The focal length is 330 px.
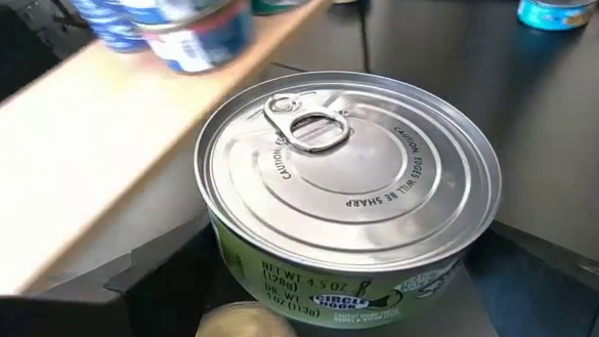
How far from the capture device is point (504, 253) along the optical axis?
0.264 feet

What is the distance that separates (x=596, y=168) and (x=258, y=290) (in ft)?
1.130

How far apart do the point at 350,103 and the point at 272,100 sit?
0.082ft

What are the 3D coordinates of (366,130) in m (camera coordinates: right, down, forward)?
(0.020, -0.011, 0.099)

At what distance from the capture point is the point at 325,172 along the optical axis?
8.7 centimetres

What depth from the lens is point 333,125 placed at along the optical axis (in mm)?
99

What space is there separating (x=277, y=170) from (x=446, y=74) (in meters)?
0.384

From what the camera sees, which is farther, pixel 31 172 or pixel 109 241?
pixel 109 241

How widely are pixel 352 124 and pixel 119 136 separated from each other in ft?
0.632

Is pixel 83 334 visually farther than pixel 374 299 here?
No

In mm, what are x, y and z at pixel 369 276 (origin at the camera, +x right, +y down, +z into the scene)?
(15, 23, 70)

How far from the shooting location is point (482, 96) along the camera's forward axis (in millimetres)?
367

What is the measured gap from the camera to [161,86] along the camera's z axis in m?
0.259

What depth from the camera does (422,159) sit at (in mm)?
91

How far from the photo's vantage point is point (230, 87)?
24.1 centimetres

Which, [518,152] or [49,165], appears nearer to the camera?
[49,165]

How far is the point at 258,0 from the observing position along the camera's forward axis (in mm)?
273
